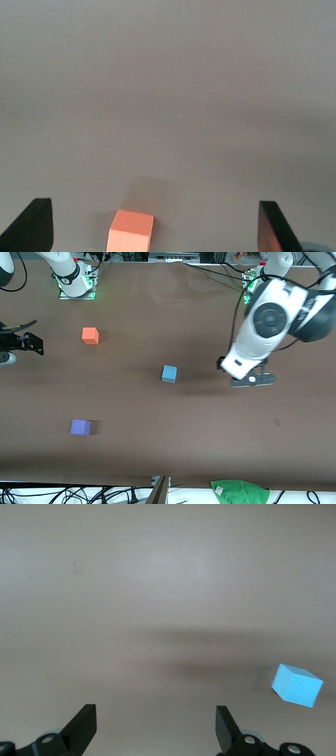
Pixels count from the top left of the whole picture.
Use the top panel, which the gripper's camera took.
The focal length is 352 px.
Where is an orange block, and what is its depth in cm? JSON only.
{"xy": [130, 242], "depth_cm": 51.9}
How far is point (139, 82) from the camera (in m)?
0.536
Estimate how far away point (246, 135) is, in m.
0.544
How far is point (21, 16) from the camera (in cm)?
52.6
